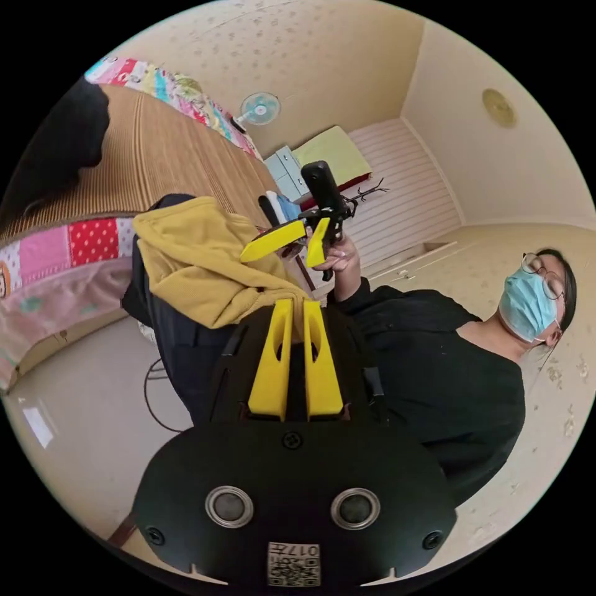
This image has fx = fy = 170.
How far is the surface at (x=425, y=167) from me, looking through this camera?
Answer: 1.71 meters
What distance is there between the surface at (x=425, y=167) and the surface at (x=374, y=156)?
Answer: 0.81 meters
is the surface at (x=362, y=169) nearer to camera compared to the surface at (x=401, y=245)
Answer: Yes
Compute the depth of the surface at (x=436, y=260) in camera coordinates.
Answer: 1.33 meters
Depth estimate for the surface at (x=374, y=156), please.
Answer: 1.86 meters
I need the depth offset of the surface at (x=413, y=186) relative to the surface at (x=208, y=176), please.
Answer: 1.36 meters
Measure the surface at (x=401, y=245) to the surface at (x=436, y=260), straight line.
Answer: 1.10 meters
How far off is the surface at (x=208, y=176) from the surface at (x=413, y=186)?
Answer: 2.70 meters
